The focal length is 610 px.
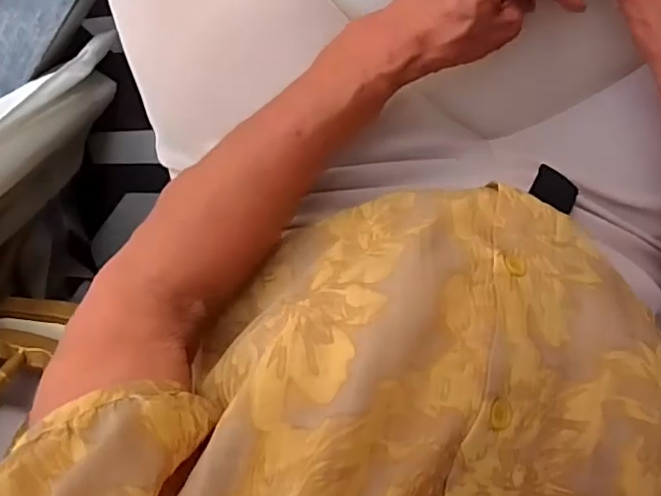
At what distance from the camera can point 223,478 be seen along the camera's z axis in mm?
213

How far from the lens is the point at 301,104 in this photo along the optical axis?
0.336 meters

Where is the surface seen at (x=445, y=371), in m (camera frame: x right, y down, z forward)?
(0.049, 0.055, 0.261)

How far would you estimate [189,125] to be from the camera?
470mm

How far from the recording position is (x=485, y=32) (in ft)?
1.105

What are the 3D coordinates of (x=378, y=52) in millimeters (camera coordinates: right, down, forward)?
(27, -111, 334)

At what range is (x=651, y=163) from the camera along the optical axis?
0.418 metres

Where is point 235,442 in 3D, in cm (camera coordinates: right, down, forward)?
(-3.7, 7.6, 22.6)

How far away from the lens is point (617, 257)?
39.7 cm

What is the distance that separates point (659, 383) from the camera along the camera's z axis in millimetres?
253

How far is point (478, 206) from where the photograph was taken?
32.4 centimetres

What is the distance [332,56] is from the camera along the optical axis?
342mm

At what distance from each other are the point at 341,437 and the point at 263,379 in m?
0.049
